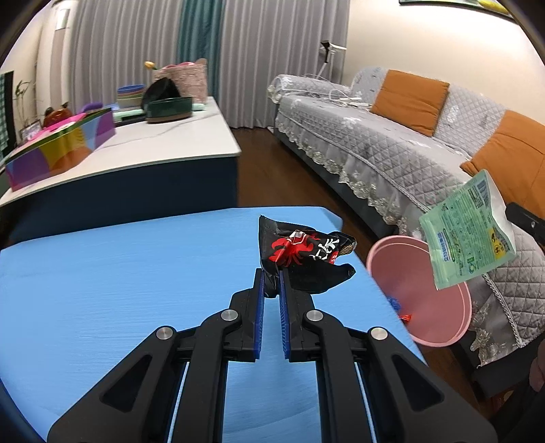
Query: Give the depth of the point at (228, 326) relative to the camera.
Result: 3 inches
Query: 3 inches — is the point at (240, 380) closer than that to the camera? (Y/N)
Result: N
Query: Is it more than 10 inches from the camera to the point at (263, 395)? (Y/N)
Result: N
Query: I want to know how far the point at (317, 299) is from the camera.
Result: 9 inches
Query: Compute the depth of the point at (161, 143) in camera coordinates.
Result: 12 inches
